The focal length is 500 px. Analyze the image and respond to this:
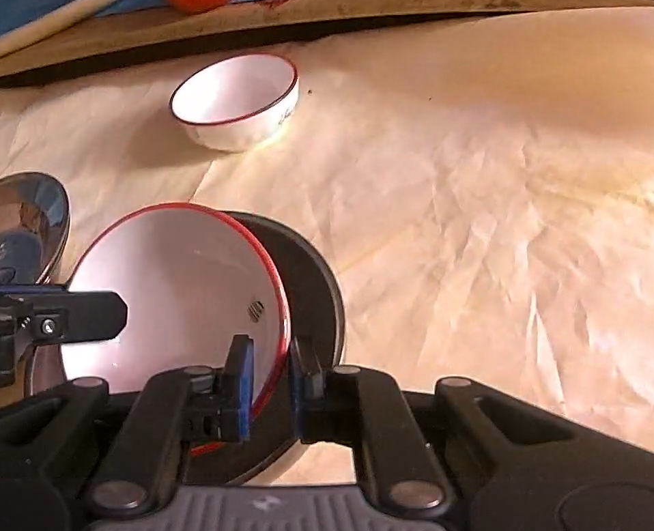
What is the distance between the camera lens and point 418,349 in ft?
0.675

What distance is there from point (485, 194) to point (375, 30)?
16.2 centimetres

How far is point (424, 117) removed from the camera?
1.015 ft

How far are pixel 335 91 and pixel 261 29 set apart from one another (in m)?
0.081

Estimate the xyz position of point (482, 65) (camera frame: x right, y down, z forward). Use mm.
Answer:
(104, -127, 301)

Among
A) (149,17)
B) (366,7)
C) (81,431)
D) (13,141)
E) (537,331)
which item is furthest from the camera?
(13,141)

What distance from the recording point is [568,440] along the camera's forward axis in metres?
0.070

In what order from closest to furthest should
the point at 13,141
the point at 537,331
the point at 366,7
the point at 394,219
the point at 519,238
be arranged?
the point at 537,331 → the point at 519,238 → the point at 394,219 → the point at 366,7 → the point at 13,141

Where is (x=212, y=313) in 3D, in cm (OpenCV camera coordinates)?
(-3.9, 1.7, 17.2)

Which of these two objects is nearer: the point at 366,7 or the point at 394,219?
the point at 394,219

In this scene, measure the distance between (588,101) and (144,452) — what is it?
0.305m

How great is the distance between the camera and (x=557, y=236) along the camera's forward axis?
228mm

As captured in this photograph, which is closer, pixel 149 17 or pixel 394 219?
pixel 394 219

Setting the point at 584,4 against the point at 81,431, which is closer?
the point at 81,431

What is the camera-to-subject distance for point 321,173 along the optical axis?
0.951 feet

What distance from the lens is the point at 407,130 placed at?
0.990ft

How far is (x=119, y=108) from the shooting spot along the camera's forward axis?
15.06 inches

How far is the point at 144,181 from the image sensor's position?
1.042ft

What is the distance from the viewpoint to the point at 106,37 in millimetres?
351

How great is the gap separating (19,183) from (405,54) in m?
0.279

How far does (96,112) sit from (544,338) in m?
0.378

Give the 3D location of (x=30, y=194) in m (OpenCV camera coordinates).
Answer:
(-0.191, -0.044, 0.287)

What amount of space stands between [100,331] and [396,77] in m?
0.263
